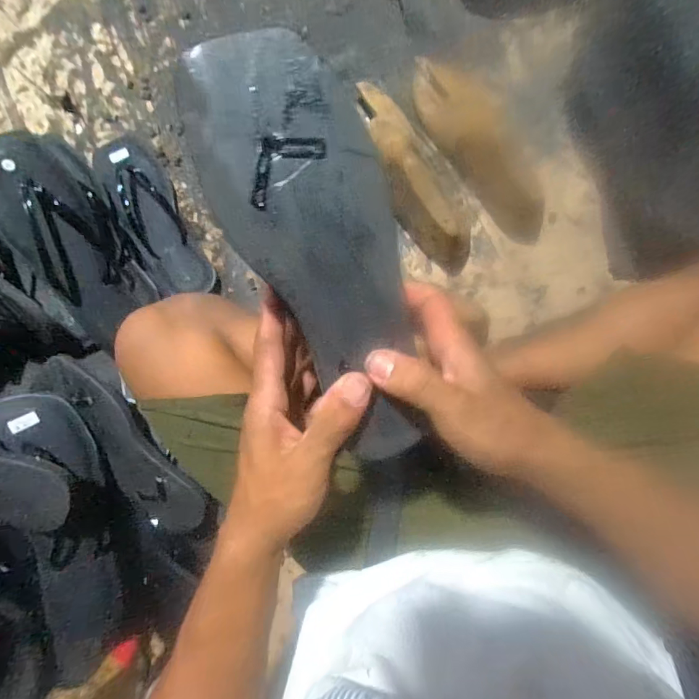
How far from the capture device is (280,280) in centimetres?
22.9

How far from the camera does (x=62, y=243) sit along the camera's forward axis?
47.3 cm

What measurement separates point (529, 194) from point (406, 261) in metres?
0.163

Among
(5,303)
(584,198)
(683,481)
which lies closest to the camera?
(683,481)

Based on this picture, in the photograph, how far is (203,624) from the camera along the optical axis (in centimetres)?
25.9

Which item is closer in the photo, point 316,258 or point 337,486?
point 316,258

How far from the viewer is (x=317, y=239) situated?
0.227 meters

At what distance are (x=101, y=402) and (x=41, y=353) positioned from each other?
0.099 meters

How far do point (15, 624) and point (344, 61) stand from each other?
78.9 cm

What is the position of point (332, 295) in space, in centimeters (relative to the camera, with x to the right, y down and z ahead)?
(-0.9, -3.1, 23.8)

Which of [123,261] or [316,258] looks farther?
[123,261]

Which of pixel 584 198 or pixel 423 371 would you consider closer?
pixel 423 371

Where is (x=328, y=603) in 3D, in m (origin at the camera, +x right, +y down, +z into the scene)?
(-0.019, 0.226, 0.368)

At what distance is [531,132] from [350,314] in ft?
1.368

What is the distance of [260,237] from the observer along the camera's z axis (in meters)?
0.220

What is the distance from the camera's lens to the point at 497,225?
520 millimetres

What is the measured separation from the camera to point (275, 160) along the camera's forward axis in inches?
8.37

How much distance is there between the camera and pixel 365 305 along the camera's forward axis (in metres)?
0.243

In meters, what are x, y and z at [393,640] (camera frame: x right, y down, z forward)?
(0.028, 0.183, 0.259)

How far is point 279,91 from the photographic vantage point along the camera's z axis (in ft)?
0.688

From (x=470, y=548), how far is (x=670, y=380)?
22.3 centimetres

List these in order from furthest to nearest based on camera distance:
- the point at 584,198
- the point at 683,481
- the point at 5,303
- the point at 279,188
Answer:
the point at 584,198
the point at 5,303
the point at 683,481
the point at 279,188

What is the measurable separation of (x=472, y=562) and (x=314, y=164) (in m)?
0.330
